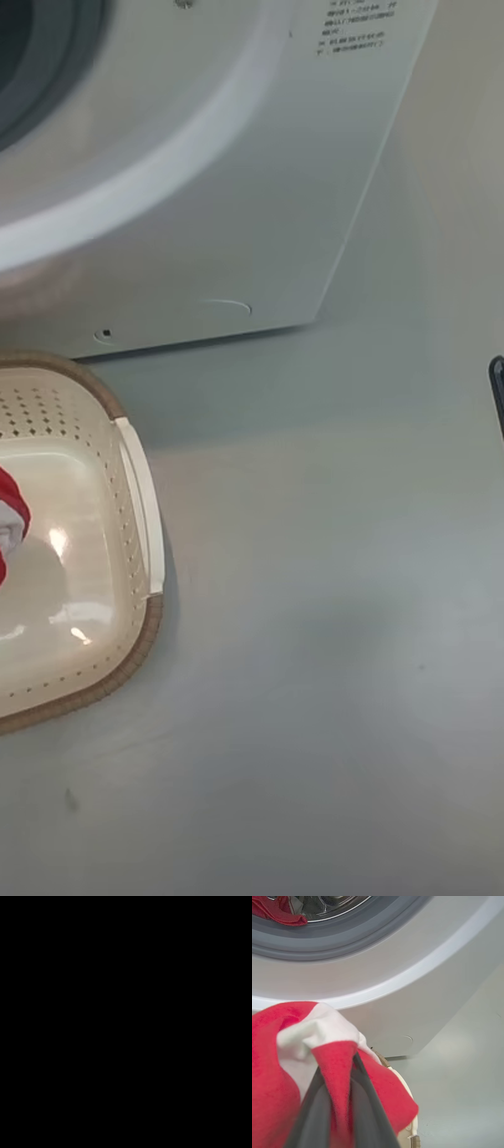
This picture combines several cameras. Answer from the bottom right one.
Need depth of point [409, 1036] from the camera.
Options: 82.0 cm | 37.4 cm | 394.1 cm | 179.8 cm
37.4 cm
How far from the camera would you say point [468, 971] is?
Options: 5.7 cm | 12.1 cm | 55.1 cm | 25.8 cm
25.8 cm
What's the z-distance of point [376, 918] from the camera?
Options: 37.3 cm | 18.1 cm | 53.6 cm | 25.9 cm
18.1 cm
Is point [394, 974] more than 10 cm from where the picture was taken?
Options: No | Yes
Yes
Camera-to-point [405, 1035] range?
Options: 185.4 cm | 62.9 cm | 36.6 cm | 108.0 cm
36.6 cm
